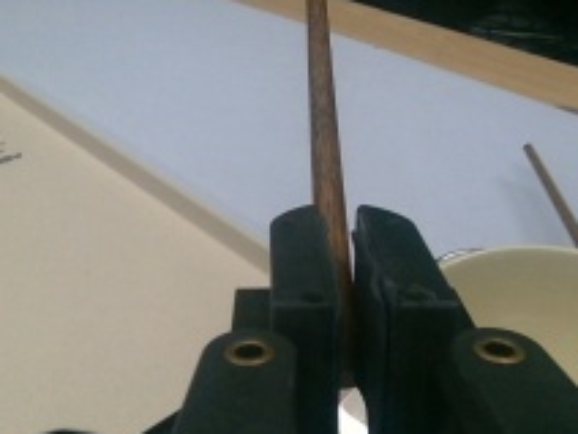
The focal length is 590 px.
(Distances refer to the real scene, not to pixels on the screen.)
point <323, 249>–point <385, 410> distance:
25 mm.
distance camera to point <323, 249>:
90 mm.
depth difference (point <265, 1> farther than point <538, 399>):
548 mm.
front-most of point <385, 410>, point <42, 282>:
Point <385, 410>.
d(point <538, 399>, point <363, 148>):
328 mm.
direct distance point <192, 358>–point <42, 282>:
98 mm.
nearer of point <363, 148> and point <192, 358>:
Point <192, 358>.
